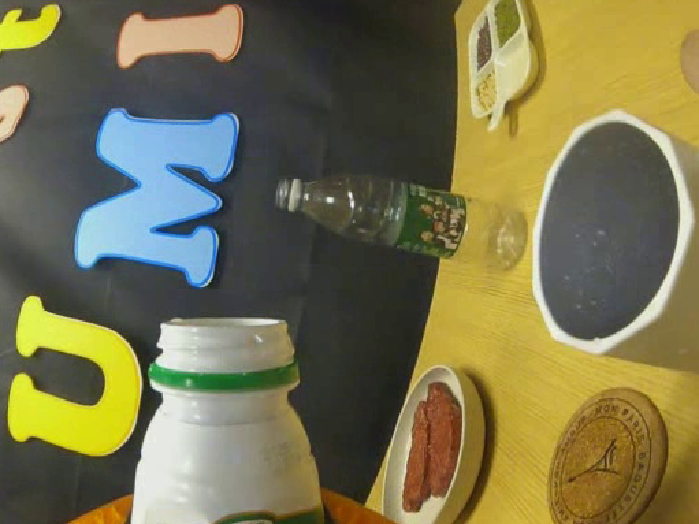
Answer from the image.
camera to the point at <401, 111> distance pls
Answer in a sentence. The depth is 77.5 cm.
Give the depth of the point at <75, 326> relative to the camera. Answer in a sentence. The depth is 68.8 cm.
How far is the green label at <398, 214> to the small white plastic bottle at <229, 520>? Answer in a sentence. It's about 27.2 cm.
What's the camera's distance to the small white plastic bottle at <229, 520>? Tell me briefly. Maybe 8.0 cm.
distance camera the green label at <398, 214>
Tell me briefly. 32.4 cm or so.
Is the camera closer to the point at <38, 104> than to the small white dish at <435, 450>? No.
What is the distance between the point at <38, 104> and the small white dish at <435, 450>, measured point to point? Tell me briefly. Just about 101.7 cm.
